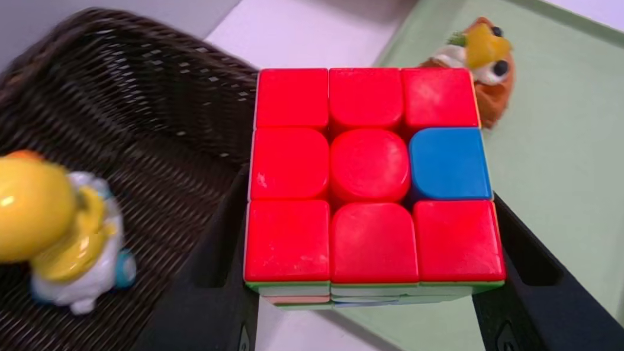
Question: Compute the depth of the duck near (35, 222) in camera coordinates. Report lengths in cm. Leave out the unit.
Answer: 18.7

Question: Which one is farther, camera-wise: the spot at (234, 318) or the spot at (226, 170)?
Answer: spot at (226, 170)

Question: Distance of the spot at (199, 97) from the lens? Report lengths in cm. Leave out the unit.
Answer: 27.6

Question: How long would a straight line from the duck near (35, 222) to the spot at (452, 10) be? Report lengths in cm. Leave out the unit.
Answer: 41.2

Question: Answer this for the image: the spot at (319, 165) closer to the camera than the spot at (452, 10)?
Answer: Yes

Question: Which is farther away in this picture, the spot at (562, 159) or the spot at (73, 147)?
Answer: spot at (562, 159)

